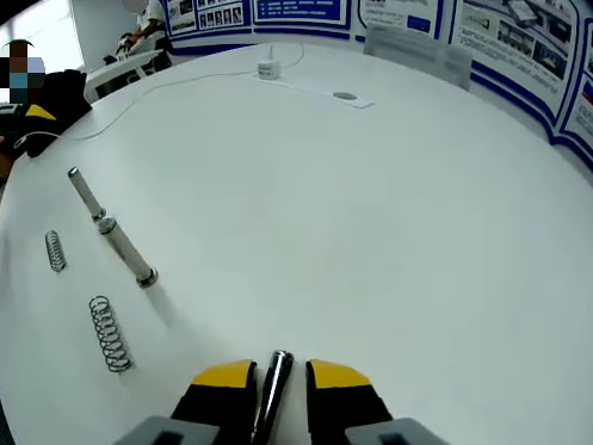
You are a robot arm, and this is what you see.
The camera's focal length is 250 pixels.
<question>depth of the pin at (275, 389)
Report lengths in mm. Roughly is fine. Tell me briefly.</question>
<answer>The pin at (275, 389) sits about 100mm away.</answer>
<question>distance from the pin at (275, 389) to the spot at pixel (375, 272) in mm? Roughly is fine. Tell me briefly.</question>
<answer>Just about 96mm.</answer>
<question>How much more remote from the camera is the spot at pixel (420, 134) than the spot at pixel (375, 272) in mm? Roughly is fine. Tell me briefly.</question>
<answer>Close to 147mm.</answer>
<question>what is distance of the spot at pixel (286, 412) to the camera
Report lengths in mm. Roughly is fine. Tell me briefly.</question>
<answer>About 100mm from the camera.</answer>
<question>Are the camera and the spot at pixel (288, 129) separated by more than 700mm? Answer yes or no.</question>
<answer>no</answer>
<question>Distance of the spot at pixel (413, 109) from camera < 860mm? Answer yes or no.</question>
<answer>yes</answer>
<question>So how far is the spot at pixel (420, 134) from the spot at pixel (288, 129) in mm? Roughly is fine. Tell me briefly.</question>
<answer>Roughly 182mm in a straight line.</answer>
<question>Please tell me whether the spot at pixel (333, 372) or the spot at pixel (471, 224) is farther from the camera. Tell me briefly.</question>
<answer>The spot at pixel (471, 224), I'd say.</answer>
